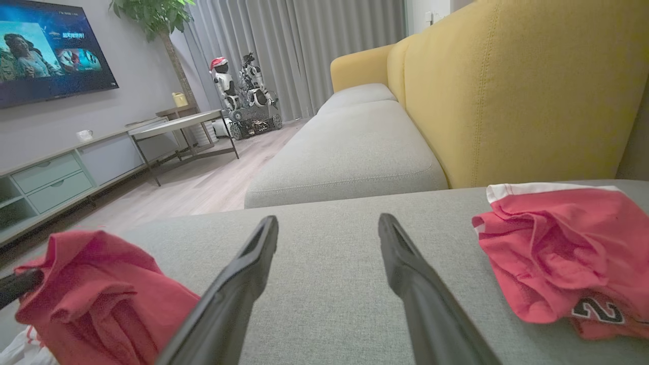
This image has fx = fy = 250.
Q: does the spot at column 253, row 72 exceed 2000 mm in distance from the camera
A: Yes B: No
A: A: Yes
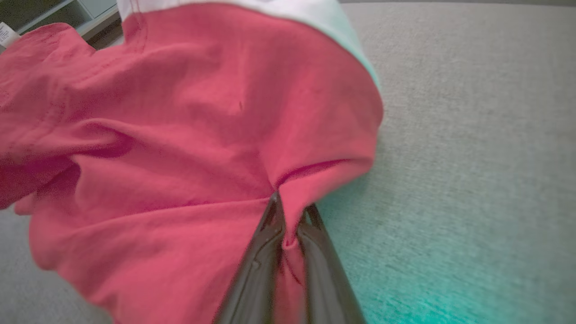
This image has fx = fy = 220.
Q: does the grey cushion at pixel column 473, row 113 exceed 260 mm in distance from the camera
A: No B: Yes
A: A: No
